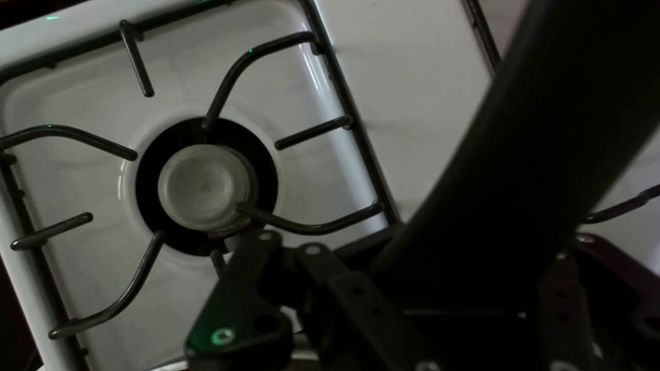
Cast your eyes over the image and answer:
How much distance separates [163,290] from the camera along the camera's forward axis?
27.2 centimetres

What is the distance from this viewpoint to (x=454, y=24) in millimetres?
268

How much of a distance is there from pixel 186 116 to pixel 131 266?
11.5cm

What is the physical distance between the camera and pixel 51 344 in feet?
0.811

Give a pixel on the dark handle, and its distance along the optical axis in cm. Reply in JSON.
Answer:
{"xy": [535, 139], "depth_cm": 7.0}

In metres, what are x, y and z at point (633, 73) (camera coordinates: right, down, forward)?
(0.048, -0.018, 0.061)

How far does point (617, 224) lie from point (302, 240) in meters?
0.238

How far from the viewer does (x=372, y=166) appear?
0.872 feet

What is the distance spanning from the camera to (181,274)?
0.899ft

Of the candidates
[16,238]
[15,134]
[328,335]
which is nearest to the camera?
[328,335]

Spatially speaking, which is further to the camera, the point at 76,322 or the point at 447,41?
the point at 447,41

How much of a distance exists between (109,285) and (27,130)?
116mm

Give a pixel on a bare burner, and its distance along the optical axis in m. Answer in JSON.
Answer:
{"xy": [206, 186], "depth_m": 0.266}

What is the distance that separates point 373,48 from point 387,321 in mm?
224

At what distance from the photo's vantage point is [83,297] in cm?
26.3

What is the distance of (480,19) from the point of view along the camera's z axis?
269 millimetres

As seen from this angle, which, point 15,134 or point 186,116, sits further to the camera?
point 186,116

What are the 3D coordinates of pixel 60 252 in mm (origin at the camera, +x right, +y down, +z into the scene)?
(-188, 45, 261)

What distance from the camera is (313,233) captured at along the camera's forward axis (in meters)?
0.227
